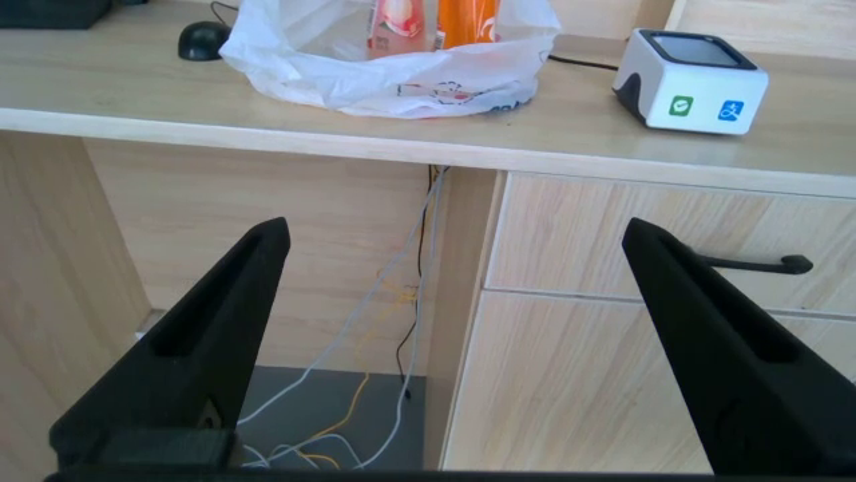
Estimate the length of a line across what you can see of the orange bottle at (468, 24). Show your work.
Real size ≈ 5.4 cm
Opposite edges: (439, 24), (495, 24)
Apparent size = 495 - 439 = 56 px
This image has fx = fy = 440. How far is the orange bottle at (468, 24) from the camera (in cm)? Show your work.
Distance from the camera = focal length * real size / apparent size = 440 * 5.4 / 56 = 42.4 cm
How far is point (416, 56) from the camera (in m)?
0.35
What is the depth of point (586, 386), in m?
0.56
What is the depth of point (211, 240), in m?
1.04
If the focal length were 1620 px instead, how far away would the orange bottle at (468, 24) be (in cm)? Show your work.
Distance from the camera = focal length * real size / apparent size = 1620 * 5.4 / 56 = 156.2 cm
